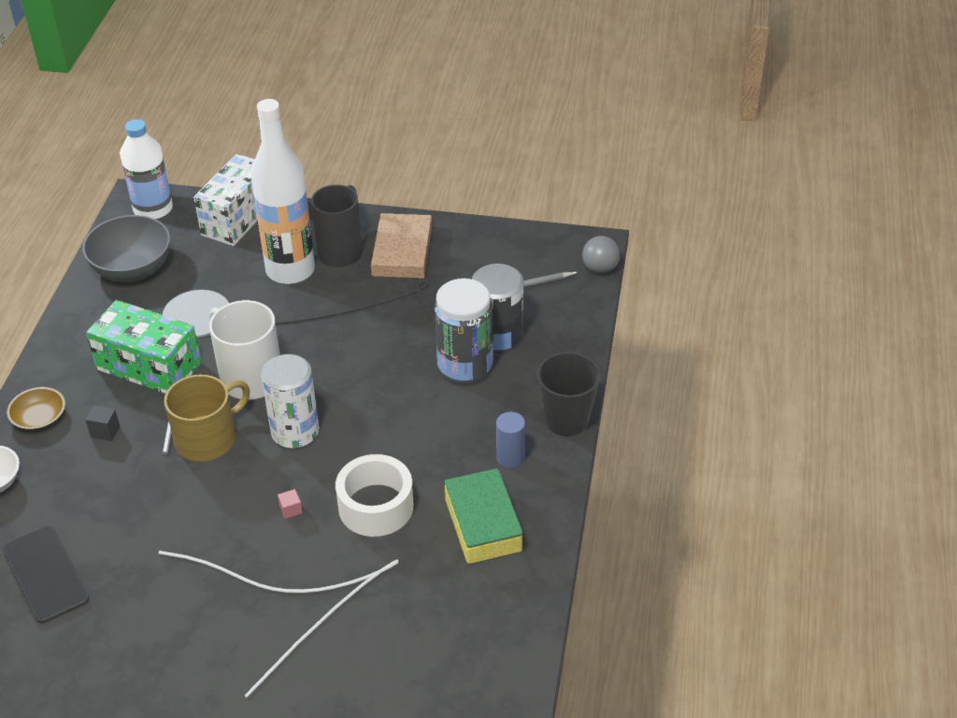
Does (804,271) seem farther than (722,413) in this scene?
Yes

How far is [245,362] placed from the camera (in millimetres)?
2013

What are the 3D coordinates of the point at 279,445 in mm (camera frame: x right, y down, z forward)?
(-271, 118, 2003)

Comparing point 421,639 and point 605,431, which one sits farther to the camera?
point 605,431

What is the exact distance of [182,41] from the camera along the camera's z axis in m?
3.967

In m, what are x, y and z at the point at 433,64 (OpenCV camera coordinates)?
(-0.120, -0.776, 3.872)

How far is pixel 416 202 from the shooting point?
136.48 inches

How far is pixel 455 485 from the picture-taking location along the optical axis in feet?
6.229

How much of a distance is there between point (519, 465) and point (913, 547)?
3.575 ft

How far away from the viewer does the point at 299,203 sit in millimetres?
2145

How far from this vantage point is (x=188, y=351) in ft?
6.801

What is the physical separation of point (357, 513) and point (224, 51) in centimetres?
236.3

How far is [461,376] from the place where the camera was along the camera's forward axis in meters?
2.064

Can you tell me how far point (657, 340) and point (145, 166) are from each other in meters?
1.263

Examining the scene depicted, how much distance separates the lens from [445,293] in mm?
2013

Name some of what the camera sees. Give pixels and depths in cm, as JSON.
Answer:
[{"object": "mug", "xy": [336, 225], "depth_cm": 220.3}]

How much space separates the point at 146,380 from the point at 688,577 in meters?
1.115

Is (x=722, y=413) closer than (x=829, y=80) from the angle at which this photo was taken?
Yes
